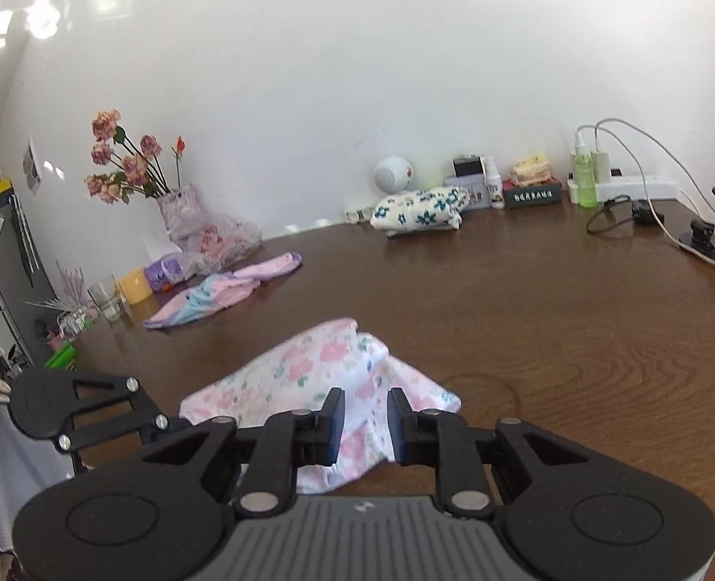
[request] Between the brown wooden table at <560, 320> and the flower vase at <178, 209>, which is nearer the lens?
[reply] The flower vase at <178, 209> and the brown wooden table at <560, 320> differ in depth, and the closer of them is the brown wooden table.
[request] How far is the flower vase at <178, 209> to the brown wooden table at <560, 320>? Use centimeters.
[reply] Measured in 3D, the distance from the flower vase at <178, 209> to the brown wooden table at <560, 320> is 103.3 cm.
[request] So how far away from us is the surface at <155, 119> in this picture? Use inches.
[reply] The surface at <155, 119> lies at roughly 38.9 in from the camera.
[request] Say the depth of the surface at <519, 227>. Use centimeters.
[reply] Looking through the camera, the surface at <519, 227> is about 50.3 cm away.
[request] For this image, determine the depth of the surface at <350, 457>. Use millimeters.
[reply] The surface at <350, 457> lies at roughly 209 mm from the camera.
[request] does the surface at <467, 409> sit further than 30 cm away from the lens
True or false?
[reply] False
